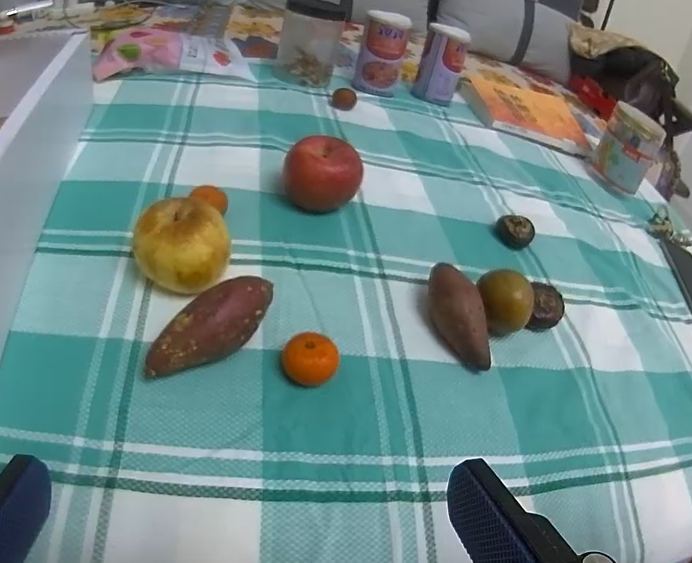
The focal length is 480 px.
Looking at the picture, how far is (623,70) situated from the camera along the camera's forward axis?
1.296m

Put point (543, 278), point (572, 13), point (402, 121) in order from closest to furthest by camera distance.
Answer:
point (543, 278), point (402, 121), point (572, 13)

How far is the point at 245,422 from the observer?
259 millimetres

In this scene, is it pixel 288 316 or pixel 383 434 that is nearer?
pixel 383 434

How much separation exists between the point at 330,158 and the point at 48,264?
0.239 metres

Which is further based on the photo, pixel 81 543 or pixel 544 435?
pixel 544 435

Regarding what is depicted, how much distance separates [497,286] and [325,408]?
159mm

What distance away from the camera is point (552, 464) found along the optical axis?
11.47 inches

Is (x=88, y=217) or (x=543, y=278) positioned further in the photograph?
(x=543, y=278)

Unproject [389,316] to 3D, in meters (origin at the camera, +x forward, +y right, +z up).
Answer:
(0.348, 0.032, -0.025)

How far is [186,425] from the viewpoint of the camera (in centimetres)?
24.7

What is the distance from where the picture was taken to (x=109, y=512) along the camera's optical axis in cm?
19.9

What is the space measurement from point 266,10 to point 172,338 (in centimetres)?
128.5

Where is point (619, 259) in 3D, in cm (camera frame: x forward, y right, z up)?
(51.3, 33.1, 3.2)

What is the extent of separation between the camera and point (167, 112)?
504mm

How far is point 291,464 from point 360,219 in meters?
0.239

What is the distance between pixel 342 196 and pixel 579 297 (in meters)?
0.249

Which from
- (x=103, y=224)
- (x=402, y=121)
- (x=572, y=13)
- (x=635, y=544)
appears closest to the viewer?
(x=635, y=544)

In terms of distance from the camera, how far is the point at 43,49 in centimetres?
40.3

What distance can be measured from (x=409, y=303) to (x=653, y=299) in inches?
13.22

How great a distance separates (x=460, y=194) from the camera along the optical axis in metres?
0.510

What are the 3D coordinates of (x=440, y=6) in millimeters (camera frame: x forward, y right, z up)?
(1389, 351, 894)

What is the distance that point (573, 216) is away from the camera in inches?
21.82
